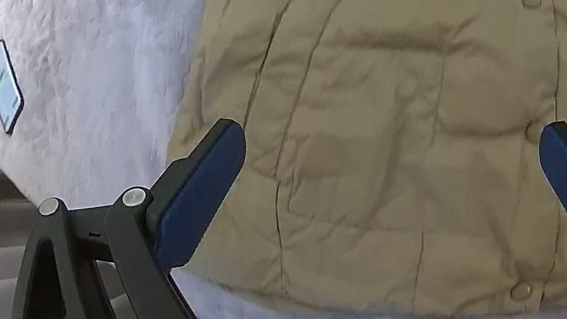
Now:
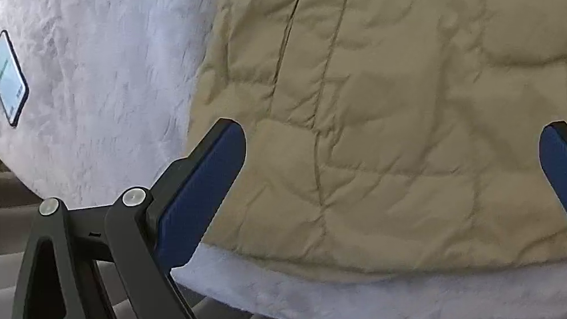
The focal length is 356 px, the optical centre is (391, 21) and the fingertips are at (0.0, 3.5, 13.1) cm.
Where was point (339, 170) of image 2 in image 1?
[296, 218]
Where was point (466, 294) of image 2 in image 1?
out of view
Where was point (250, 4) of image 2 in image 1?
[223, 55]
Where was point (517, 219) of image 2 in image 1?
[458, 279]
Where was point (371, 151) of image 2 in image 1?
[325, 205]
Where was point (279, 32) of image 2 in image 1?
[248, 85]
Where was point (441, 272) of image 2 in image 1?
[387, 315]
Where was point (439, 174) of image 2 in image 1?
[388, 230]
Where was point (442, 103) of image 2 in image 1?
[394, 167]
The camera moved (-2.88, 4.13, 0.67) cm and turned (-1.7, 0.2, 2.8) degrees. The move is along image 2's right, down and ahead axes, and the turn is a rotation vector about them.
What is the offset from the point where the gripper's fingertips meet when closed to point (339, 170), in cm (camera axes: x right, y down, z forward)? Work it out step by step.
Match in image 1: (296, 218)
Lens distortion: too large to triangulate
Depth by eye ≈ 22.4 cm
Right of the camera ≈ -3.5 cm
Down from the camera ≈ 10.0 cm
Offset = (right, down, depth) - fingertips = (-3.5, 10.0, 22.4) - (0.0, 3.5, 13.1) = (-3.5, 6.5, 9.3) cm
Would closing now pinch that exact spot? no
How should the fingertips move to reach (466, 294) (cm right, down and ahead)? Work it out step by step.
Match in image 1: out of view, so can't triangulate
Depth by eye ≈ 20.6 cm
Right of the camera ≈ 5.7 cm
Down from the camera ≈ 20.5 cm
Offset = (right, down, depth) - fingertips = (5.7, 20.5, 20.6) - (0.0, 3.5, 13.1) = (5.7, 17.0, 7.5) cm
Would closing now pinch that exact spot? no
